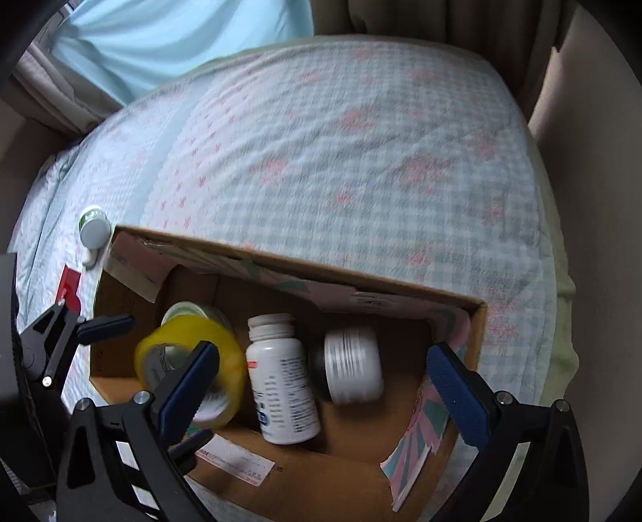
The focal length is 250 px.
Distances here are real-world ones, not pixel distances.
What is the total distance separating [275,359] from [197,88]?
0.57 m

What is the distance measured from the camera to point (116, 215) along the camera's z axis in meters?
0.34

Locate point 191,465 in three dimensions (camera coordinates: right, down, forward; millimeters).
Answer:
(-73, 108, 92)

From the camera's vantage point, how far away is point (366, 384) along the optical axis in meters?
0.16

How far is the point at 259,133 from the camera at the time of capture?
29.1cm

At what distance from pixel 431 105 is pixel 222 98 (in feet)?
1.19

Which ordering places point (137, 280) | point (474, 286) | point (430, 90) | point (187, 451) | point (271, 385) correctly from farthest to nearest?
point (430, 90) → point (137, 280) → point (474, 286) → point (271, 385) → point (187, 451)

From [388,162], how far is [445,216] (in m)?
0.09

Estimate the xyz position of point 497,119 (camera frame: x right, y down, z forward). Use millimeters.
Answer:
(247, -215, 223)

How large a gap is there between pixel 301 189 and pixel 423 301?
18.7cm

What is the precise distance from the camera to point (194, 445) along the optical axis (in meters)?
0.10

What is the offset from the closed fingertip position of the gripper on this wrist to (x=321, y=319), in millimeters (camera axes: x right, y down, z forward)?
(0, 3, 83)

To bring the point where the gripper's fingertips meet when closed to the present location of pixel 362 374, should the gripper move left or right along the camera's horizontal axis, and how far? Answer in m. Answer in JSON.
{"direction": "right", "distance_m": 0.028}

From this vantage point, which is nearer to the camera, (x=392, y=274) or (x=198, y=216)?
(x=392, y=274)

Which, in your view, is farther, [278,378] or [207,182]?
[207,182]

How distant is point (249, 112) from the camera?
311 mm

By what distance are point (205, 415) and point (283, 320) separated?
0.11 metres

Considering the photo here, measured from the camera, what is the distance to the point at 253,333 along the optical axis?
18.8cm

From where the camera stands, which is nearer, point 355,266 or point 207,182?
point 355,266

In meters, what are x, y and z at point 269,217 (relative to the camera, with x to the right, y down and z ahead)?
(-0.054, -0.060, 0.253)

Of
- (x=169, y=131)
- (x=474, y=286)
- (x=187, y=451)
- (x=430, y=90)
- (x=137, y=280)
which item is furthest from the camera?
(x=169, y=131)

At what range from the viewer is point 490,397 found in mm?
64

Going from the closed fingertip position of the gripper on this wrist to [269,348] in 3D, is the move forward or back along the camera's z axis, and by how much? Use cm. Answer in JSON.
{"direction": "forward", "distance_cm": 4.9}

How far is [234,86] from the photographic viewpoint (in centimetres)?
34.4

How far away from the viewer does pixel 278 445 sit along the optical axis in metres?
0.17

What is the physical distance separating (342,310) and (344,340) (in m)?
0.03

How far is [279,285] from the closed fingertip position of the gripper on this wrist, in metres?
0.07
